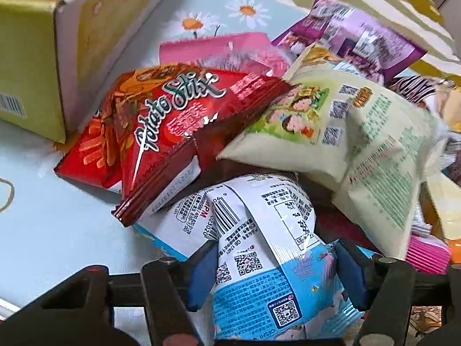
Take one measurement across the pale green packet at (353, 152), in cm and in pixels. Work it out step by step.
Real size ≈ 9.3 cm
Endpoints: (271, 104), (419, 191)
Size in the image = √((419 - 271)² + (191 - 104)²) = 172 px
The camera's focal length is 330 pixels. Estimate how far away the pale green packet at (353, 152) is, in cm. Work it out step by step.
Depth = focal length × real size / size in the image = 330 × 9.3 / 172 = 17.8 cm
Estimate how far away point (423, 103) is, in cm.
29.6
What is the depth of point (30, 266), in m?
0.16
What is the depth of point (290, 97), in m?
0.18
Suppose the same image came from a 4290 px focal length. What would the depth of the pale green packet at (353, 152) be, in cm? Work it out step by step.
Depth = focal length × real size / size in the image = 4290 × 9.3 / 172 = 232.0 cm
